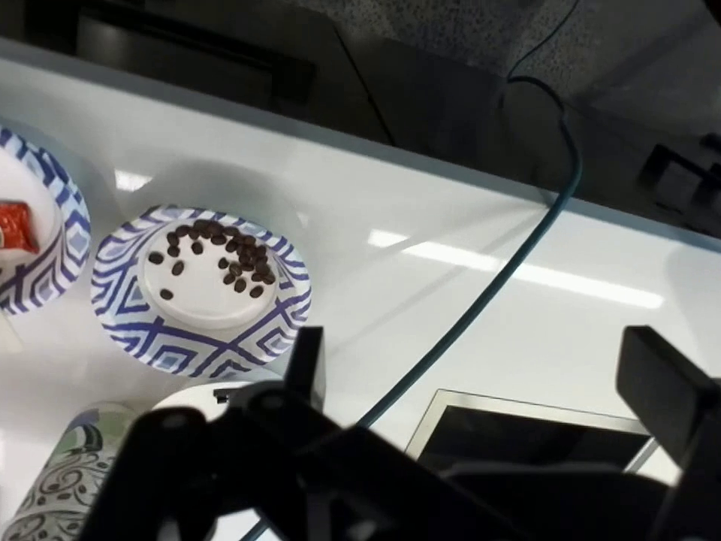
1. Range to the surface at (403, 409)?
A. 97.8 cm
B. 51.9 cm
B.
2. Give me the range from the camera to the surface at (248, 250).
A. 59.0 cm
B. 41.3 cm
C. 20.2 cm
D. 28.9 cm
B.
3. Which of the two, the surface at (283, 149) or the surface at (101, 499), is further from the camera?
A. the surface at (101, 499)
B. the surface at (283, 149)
B.
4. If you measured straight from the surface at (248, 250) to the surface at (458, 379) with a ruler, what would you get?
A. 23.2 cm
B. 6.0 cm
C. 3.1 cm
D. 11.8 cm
A.
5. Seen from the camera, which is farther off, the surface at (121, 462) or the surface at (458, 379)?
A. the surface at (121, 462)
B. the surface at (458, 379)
B.
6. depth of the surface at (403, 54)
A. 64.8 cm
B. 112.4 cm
B.
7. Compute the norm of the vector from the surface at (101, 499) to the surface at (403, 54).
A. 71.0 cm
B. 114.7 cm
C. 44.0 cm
B.
